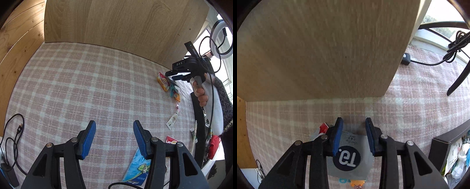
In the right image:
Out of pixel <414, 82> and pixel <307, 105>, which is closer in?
That's pixel <414, 82>.

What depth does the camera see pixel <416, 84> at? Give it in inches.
4.9 inches.

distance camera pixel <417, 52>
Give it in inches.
Close to 5.0 inches.

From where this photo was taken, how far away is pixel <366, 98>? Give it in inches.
5.7 inches from the camera.

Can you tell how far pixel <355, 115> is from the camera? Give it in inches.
5.7 inches.

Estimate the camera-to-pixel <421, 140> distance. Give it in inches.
I'd estimate 4.3 inches.

